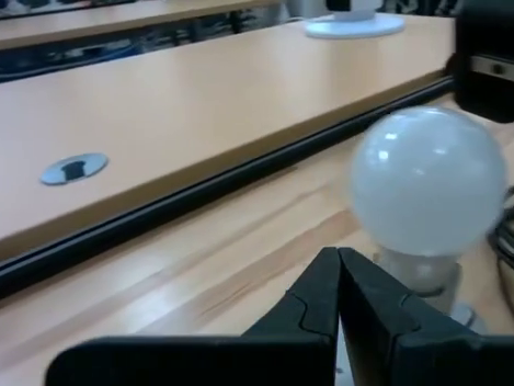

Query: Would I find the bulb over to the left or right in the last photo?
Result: Right.
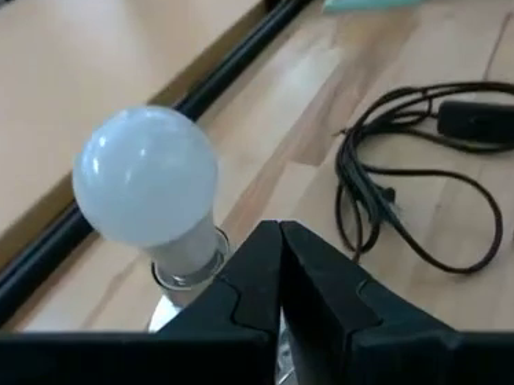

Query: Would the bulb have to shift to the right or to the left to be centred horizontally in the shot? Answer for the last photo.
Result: Right.
